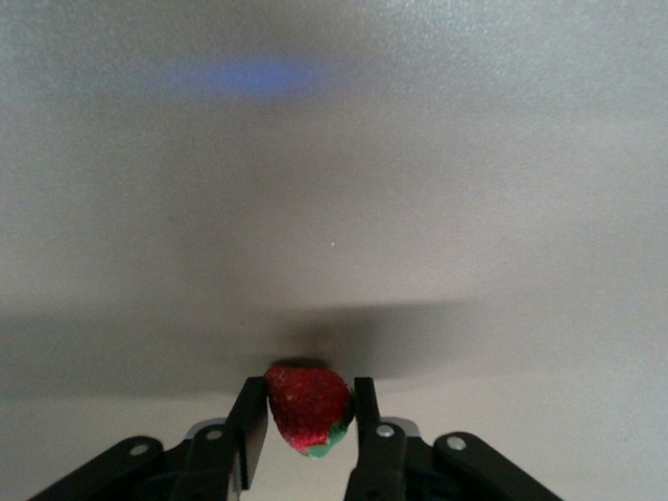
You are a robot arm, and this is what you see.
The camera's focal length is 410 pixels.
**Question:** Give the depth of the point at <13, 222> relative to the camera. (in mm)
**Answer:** 126 mm

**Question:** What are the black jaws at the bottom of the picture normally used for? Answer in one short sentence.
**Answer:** They are used for gripping and holding objects.

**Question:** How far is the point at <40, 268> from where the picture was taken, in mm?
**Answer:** 134 mm

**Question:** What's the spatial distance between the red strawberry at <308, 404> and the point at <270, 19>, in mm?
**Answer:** 123 mm

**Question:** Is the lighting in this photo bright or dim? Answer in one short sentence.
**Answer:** The lighting is fairly dim, with soft shadows across the pale surface.

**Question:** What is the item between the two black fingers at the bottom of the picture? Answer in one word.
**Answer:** Strawberry

